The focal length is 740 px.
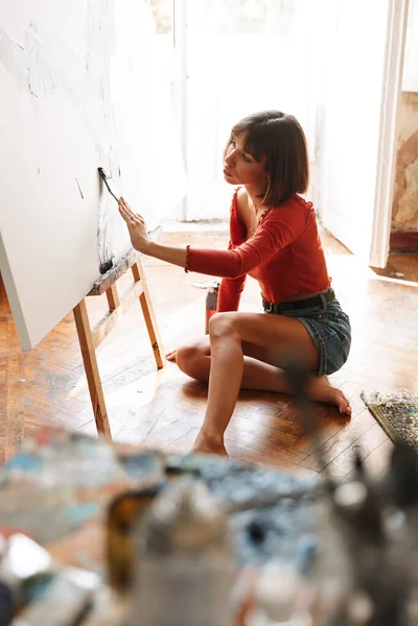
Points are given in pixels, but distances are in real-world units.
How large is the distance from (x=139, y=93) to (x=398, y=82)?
1502 mm

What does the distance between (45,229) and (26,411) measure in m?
0.81

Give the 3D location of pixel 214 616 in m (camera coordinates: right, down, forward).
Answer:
(0.00, 0.23, 0.56)

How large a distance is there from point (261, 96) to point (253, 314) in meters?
2.66

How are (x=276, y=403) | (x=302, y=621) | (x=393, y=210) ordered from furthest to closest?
(x=393, y=210)
(x=276, y=403)
(x=302, y=621)

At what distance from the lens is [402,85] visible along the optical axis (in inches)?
148

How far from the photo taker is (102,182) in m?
1.87

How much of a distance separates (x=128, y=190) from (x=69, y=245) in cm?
51

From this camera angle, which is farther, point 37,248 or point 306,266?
point 306,266

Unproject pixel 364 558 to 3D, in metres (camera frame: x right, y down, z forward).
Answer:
(0.12, 0.18, 0.55)

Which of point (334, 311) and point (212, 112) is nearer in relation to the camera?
point (334, 311)

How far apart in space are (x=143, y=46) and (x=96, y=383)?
1.12 metres

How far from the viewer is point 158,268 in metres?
3.63

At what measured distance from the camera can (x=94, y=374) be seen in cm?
179

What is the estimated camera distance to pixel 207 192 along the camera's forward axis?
450cm

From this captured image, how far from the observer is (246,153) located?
195 centimetres

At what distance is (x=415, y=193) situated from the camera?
12.7ft

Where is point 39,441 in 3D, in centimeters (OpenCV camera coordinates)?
(-20, 15, 88)

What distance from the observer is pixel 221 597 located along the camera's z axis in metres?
0.57

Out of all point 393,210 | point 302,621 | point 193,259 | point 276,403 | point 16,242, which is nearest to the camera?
point 302,621

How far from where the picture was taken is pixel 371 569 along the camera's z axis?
547 mm

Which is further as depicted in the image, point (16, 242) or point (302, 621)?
point (16, 242)

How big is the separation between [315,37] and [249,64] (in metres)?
0.41
